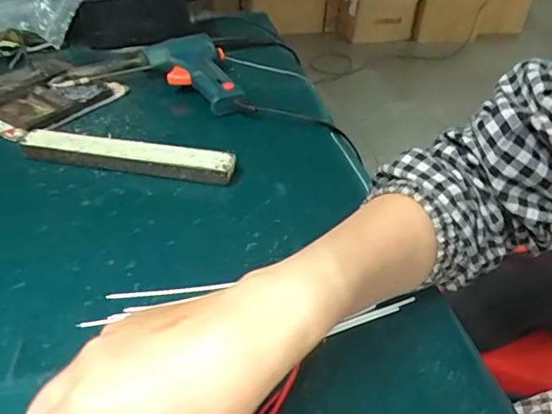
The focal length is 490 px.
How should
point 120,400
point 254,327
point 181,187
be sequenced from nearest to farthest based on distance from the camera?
point 120,400 < point 254,327 < point 181,187

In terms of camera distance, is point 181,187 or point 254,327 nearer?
point 254,327

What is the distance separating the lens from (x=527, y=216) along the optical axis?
0.288m

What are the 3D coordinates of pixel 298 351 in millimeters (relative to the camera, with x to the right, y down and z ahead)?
(10, 64, 215)

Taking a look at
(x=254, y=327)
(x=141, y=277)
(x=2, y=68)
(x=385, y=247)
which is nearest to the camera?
(x=254, y=327)

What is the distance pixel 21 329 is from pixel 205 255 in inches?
5.12

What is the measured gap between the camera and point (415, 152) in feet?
1.055

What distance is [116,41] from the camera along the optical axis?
66.6cm

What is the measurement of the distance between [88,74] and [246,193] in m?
0.272

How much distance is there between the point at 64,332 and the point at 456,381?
0.241 m

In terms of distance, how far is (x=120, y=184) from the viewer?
435 millimetres

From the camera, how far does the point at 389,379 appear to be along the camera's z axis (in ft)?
0.941

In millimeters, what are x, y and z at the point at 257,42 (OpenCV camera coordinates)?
(-26, -231, 684)

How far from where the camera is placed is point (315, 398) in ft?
0.908

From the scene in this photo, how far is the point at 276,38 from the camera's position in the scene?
0.704m

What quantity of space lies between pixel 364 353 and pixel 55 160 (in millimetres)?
330

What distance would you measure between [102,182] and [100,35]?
0.313 meters

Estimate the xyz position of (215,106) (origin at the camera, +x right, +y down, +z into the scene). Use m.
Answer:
(-0.065, -0.109, 0.525)

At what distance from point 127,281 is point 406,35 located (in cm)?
268.6

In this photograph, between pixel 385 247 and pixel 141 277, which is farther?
pixel 141 277

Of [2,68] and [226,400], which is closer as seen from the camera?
[226,400]

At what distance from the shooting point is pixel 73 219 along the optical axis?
39.5 centimetres

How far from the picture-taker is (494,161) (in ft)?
0.920
